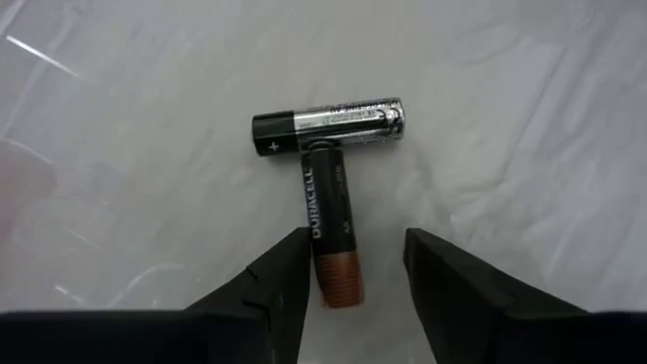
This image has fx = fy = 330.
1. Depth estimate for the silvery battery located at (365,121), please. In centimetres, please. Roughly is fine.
The camera is 10 centimetres from the silvery battery located at (365,121).
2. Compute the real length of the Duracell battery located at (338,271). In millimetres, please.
Around 49 millimetres long.
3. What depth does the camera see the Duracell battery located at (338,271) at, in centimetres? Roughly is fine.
Maybe 10 centimetres.
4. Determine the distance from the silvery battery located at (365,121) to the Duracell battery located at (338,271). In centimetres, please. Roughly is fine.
Just about 5 centimetres.
